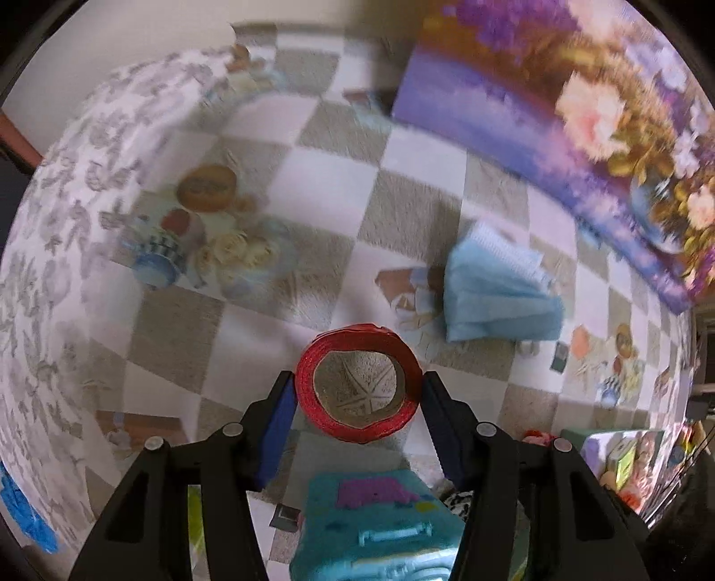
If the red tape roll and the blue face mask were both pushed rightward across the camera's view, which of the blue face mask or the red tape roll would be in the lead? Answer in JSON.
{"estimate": "the blue face mask"}
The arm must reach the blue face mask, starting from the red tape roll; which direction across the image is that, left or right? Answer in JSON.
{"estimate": "right"}
